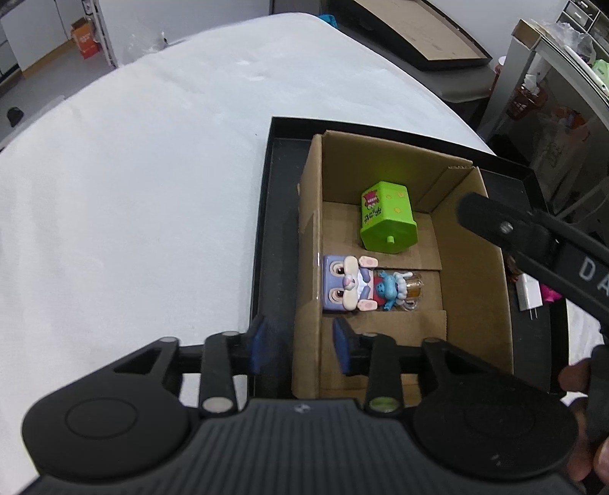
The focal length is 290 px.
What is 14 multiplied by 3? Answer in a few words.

It is 42

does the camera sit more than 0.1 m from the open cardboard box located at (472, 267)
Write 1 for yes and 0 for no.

1

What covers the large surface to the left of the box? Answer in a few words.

A plain white covering

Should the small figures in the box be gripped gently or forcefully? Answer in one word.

Gently

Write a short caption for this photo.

A robot gripper hovers over an open box holding a few small, colourful items.

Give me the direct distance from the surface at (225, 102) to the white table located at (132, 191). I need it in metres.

0.181 m

